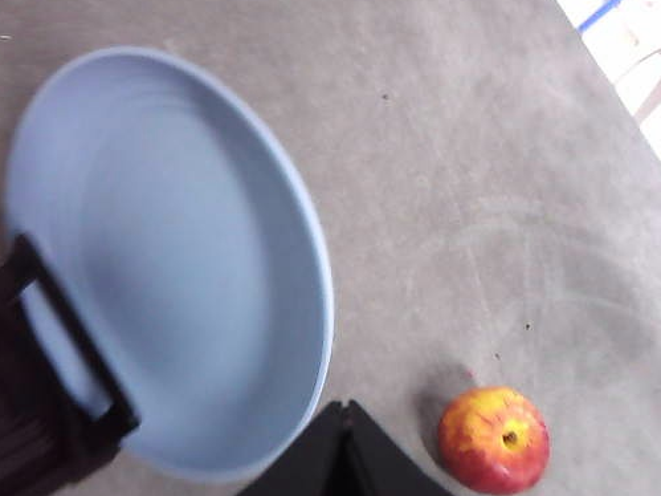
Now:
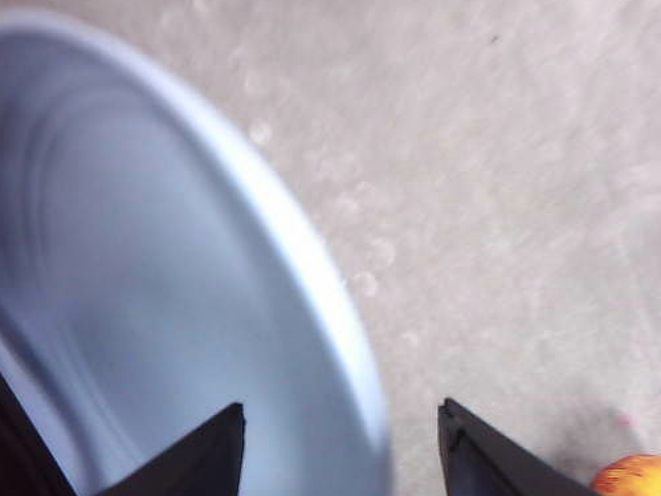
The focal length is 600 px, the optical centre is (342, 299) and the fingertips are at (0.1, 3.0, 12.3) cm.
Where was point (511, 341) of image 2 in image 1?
[393, 312]
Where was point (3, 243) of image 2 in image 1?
[52, 205]
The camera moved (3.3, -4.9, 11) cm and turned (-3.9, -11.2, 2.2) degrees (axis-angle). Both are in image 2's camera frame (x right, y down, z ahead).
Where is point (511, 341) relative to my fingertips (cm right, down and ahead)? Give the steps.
In image 1: (393, 312)
Lens distortion: small
Corrected for the turn = (393, 312) rotated by (3.9, 11.2, -2.2) degrees = (515, 266)
Parallax in y = 266 - 341 = -75 px
Pixels from centre = 266 - 299 = -33 px
Depth = (focal length · move down - pixels from centre · move ahead) / parallax = (600 · (-4.9) - (-33) · 11) / (-75) = (-2940 - (-363)) / (-75) = -2577 / (-75) = 34.4 cm
Right of the camera = (x - centre x) · depth / focal length = (511 - 342) · 34.4 / 600 = 9.7 cm
Down from the camera = (y - centre y) · depth / focal length = (341 - 299) · 34.4 / 600 = 2.4 cm
Offset = (right, down, depth) - fingertips = (9.7, 2.4, 34.4) - (0.1, 3.0, 12.3) = (9.6, -0.6, 22.1) cm
Between the fingers? no
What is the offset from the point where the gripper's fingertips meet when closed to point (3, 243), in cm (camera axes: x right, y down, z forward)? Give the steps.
In image 1: (52, 205)
Lens distortion: small
Corrected for the turn = (52, 205) rotated by (3.9, 11.2, -2.2) degrees = (179, 179)
Parallax in x = 179 - 3 = 176 px
Pixels from centre = 179 - 342 = -163 px
Depth = (focal length · move right - pixels from centre · move ahead) / parallax = (600 · 3.3 - (-163) · 11) / 176 = (1980 - (-1793)) / 176 = 3773 / 176 = 21.4 cm
Right of the camera = (x - centre x) · depth / focal length = (3 - 342) · 21.4 / 600 = -12.1 cm
Down from the camera = (y - centre y) · depth / focal length = (243 - 299) · 21.4 / 600 = -2.0 cm
Offset = (right, down, depth) - fingertips = (-12.1, -2.0, 21.4) - (0.1, 3.0, 12.3) = (-12.2, -5.0, 9.1) cm
Between the fingers? no
